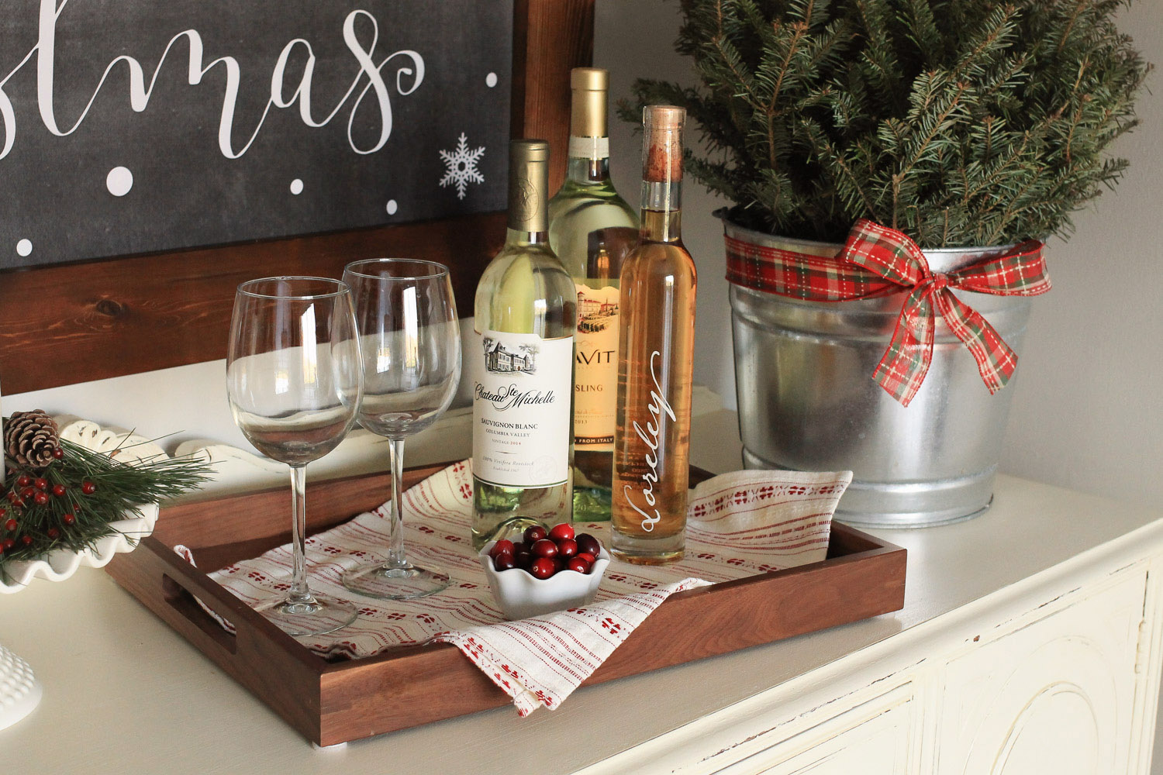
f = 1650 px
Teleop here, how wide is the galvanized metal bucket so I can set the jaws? 0.8ft
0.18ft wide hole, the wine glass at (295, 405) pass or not no
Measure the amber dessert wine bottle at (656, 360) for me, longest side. 1.1ft
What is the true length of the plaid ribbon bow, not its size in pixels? 0.8ft
